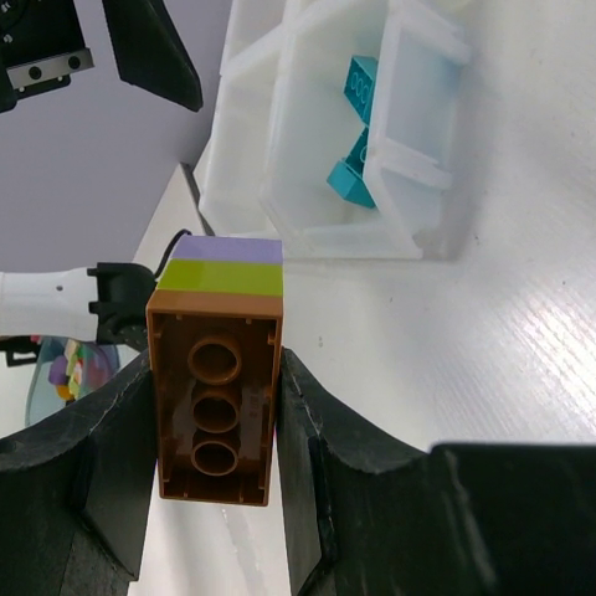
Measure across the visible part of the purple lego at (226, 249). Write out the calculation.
True span ≈ 3.2 cm
Endpoints: (176, 247), (282, 252)
Apparent span = √((282 − 176)² + (252 − 247)²) = 106 px
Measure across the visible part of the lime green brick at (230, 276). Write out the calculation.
True span ≈ 3.2 cm
Endpoints: (163, 273), (282, 280)
Apparent span = √((282 − 163)² + (280 − 273)²) = 119 px
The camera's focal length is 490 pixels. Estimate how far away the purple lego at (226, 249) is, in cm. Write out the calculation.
Distance from the camera = focal length × true span ÷ apparent span = 490 × 3.2 ÷ 106 = 14.8 cm
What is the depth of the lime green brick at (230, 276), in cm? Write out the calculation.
Distance from the camera = focal length × true span ÷ apparent span = 490 × 3.2 ÷ 119 = 13.2 cm
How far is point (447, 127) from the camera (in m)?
0.332
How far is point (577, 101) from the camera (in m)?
0.266
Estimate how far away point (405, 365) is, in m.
0.342
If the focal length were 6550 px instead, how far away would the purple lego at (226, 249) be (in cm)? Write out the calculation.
Distance from the camera = focal length × true span ÷ apparent span = 6550 × 3.2 ÷ 106 = 197.7 cm
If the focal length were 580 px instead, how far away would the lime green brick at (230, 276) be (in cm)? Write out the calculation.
Distance from the camera = focal length × true span ÷ apparent span = 580 × 3.2 ÷ 119 = 15.6 cm
